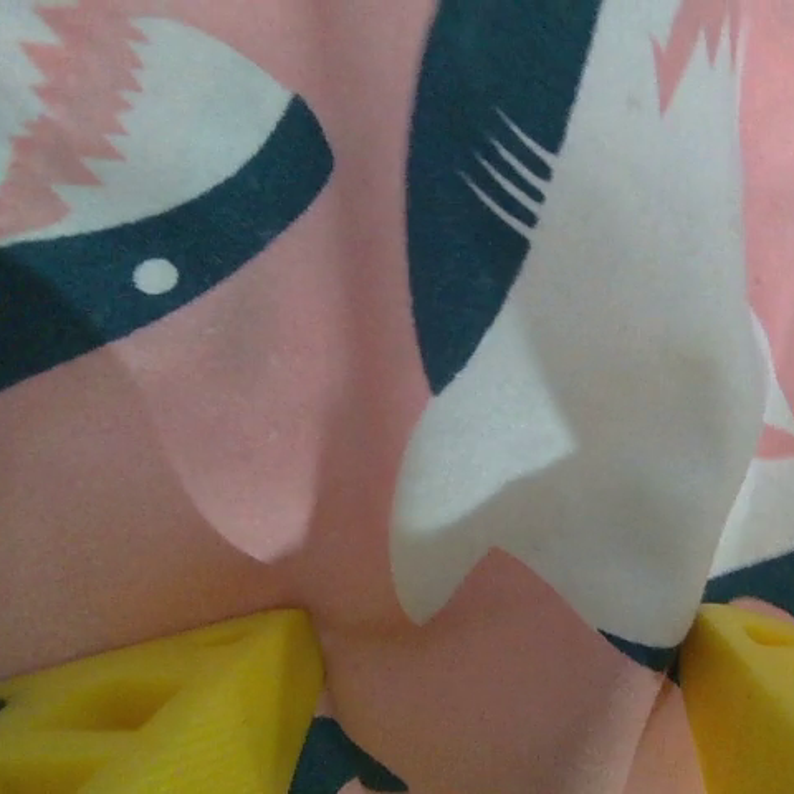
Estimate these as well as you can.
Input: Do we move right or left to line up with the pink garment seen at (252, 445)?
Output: left
